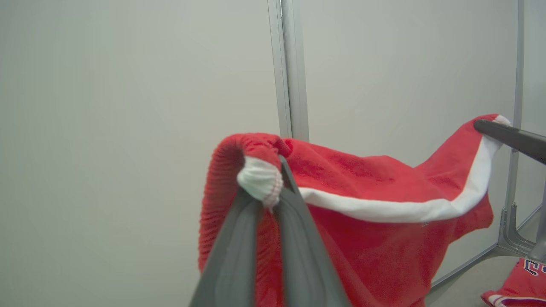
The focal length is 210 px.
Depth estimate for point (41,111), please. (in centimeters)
About 29.0 centimeters.
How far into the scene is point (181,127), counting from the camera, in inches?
Close to 14.2 inches.
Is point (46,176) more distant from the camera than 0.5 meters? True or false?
False.
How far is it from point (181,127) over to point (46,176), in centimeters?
Straight line: 20.8 centimeters.
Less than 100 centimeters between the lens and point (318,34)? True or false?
True.
